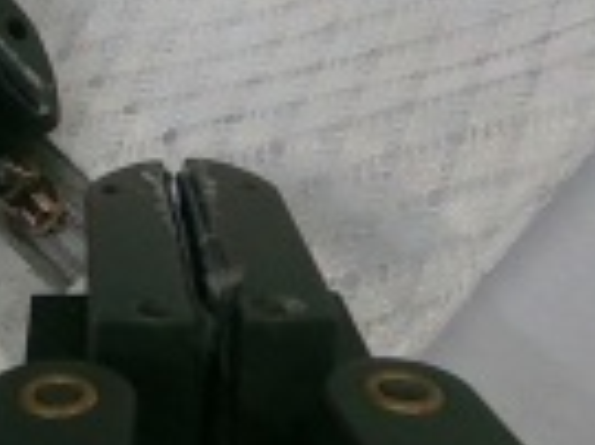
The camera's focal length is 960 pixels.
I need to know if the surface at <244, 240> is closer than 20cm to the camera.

Yes

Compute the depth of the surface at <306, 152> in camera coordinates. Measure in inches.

4.5in

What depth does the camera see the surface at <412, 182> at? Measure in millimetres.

111mm

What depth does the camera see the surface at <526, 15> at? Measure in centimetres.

13.3cm

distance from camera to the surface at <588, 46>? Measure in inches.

5.2in

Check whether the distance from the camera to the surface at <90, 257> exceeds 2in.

Yes

